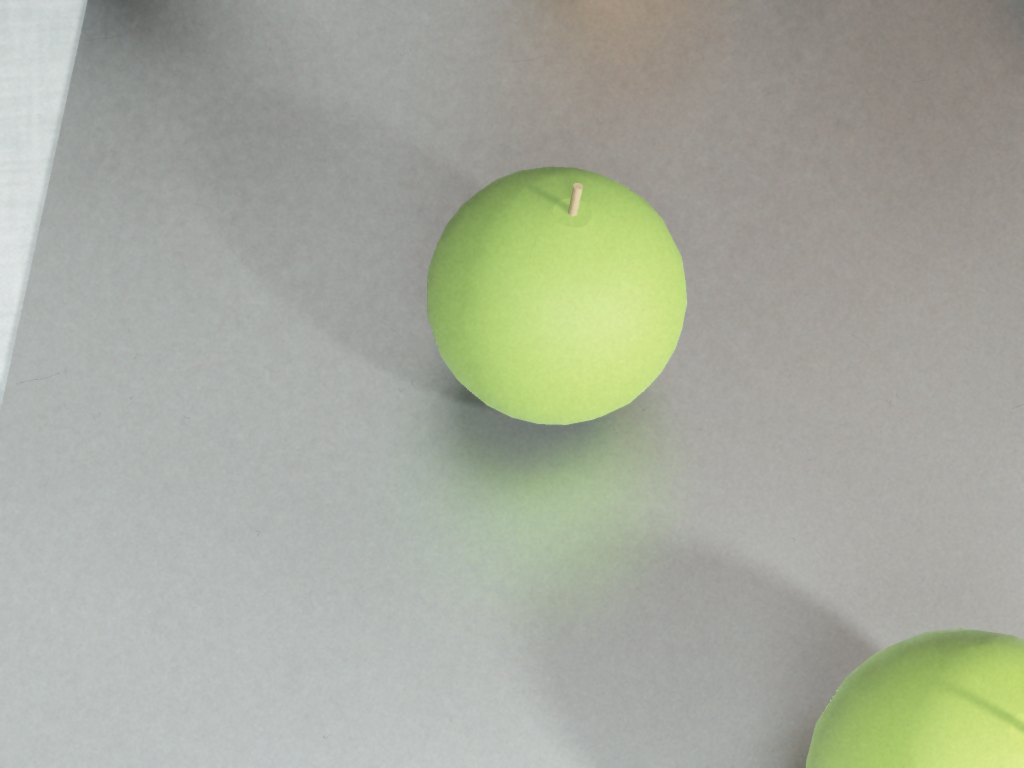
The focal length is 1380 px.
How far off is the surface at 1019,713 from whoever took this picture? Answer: about 29.6 centimeters
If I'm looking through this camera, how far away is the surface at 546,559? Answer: about 38.8 centimeters
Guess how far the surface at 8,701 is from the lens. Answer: about 34.7 centimeters
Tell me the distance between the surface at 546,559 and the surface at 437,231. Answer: about 12.7 centimeters
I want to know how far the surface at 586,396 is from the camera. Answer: about 37.8 centimeters
